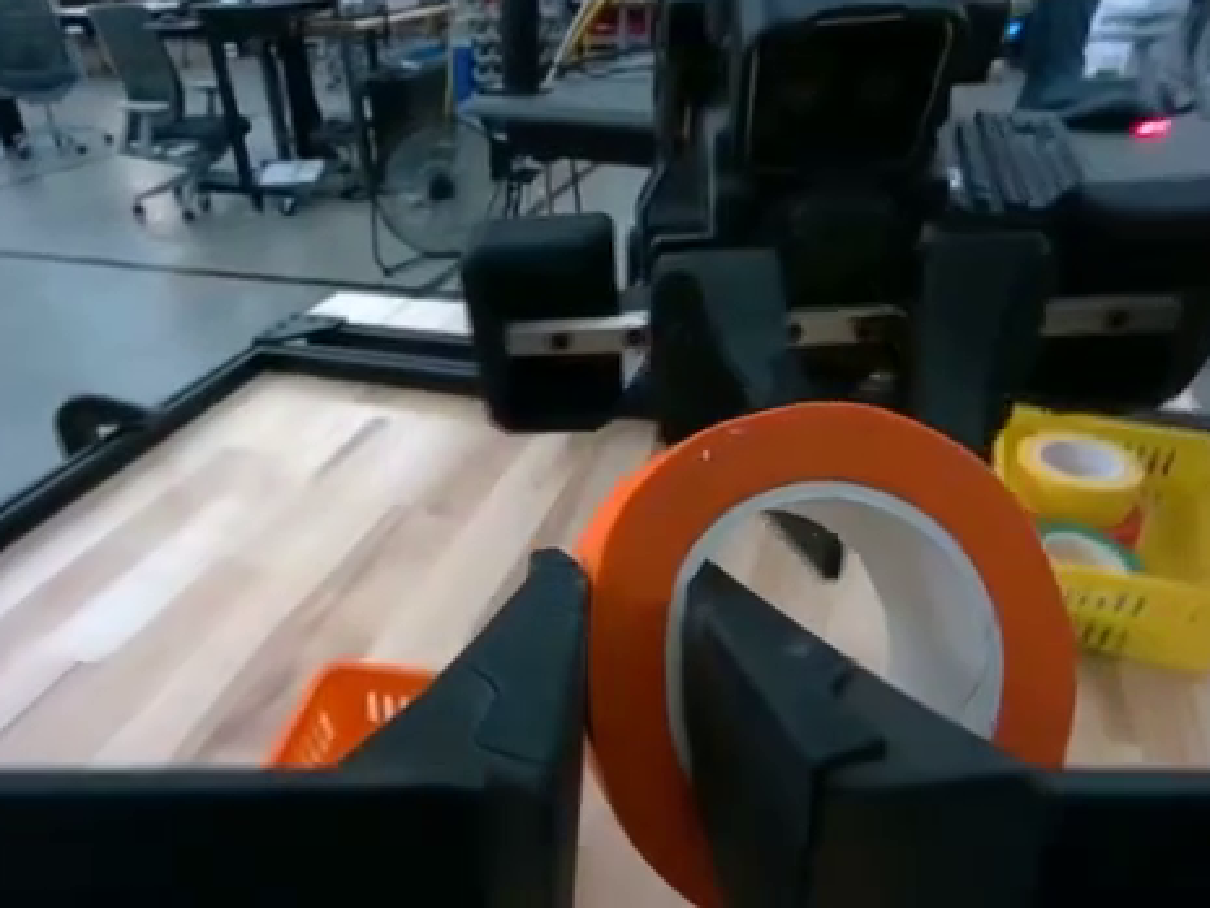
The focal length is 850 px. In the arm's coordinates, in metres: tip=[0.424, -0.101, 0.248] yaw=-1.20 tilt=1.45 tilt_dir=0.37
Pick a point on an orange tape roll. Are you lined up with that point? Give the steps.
Orange tape roll: pixel (844, 464)
Going straight down, the gripper lands at: (631, 592)
Error right in the image: about 0.025 m
Error up in the image: about 0.001 m
Image right, in the arm's axes = (cos(yaw), sin(yaw)) = (cos(-1.20), sin(-1.20)) = (0.362, -0.932)
Image up, in the arm's axes = (-sin(yaw), cos(yaw)) = (0.932, 0.362)
Move = error right * image right + error up * image up = 0.025 * (0.362, -0.932) + 0.001 * (0.932, 0.362) = (0.010, -0.023) m
Goal = tip + move = (0.424, -0.101) + (0.010, -0.023) = (0.434, -0.124) m
Distance to move = sqrt(0.010^2 + (-0.023)^2) = 0.025 m
Lined up (within 0.02 m)? 0.025 >= 0.02, so no
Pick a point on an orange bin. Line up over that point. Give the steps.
Orange bin: pixel (357, 695)
Going straight down, the gripper lands at: (631, 592)
Error right in the image: about -0.096 m
Error up in the image: about 0.205 m (measured in the arm's xy plane; from this camera angle, the point appears below the landing spot)
Image right, in the arm's axes = (cos(yaw), sin(yaw)) = (cos(-1.20), sin(-1.20)) = (0.362, -0.932)
Image up, in the arm's axes = (-sin(yaw), cos(yaw)) = (0.932, 0.362)
Move = error right * image right + error up * image up = -0.096 * (0.362, -0.932) + 0.205 * (0.932, 0.362) = (0.156, 0.164) m
Goal = tip + move = (0.424, -0.101) + (0.156, 0.164) = (0.580, 0.063) m
Distance to move = sqrt(0.156^2 + 0.164^2) = 0.226 m
Lined up to begin with (within 0.02 m)? 0.226 >= 0.02, so no
